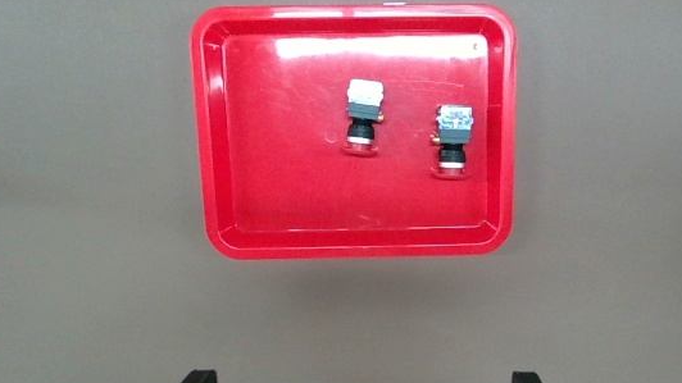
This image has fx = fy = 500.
check: width of the red tray near (286, 195) < 600 millimeters?
Answer:
yes
Estimate the distance between the camera and the red tray near (286, 195).
Answer:
561 millimeters
